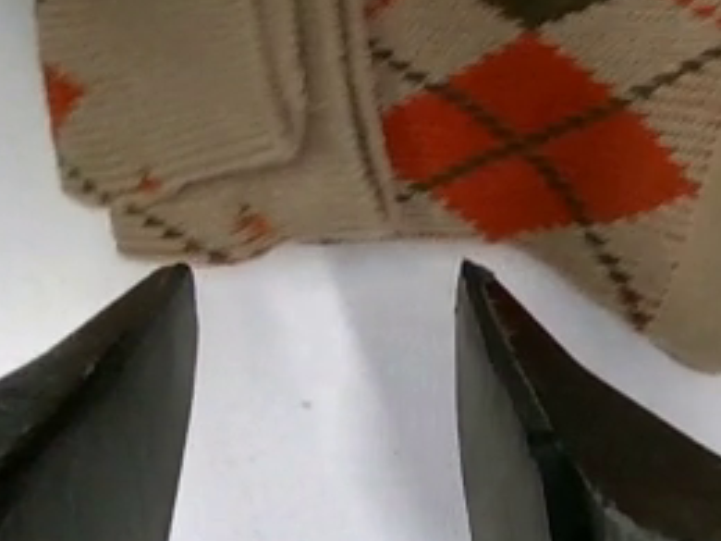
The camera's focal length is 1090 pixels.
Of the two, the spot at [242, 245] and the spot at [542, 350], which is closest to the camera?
the spot at [542, 350]
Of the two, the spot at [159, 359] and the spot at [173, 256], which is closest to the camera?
the spot at [159, 359]
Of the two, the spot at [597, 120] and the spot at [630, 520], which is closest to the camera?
the spot at [630, 520]
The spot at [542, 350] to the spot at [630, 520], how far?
4.4 centimeters
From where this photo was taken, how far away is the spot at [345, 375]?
20.5 centimeters
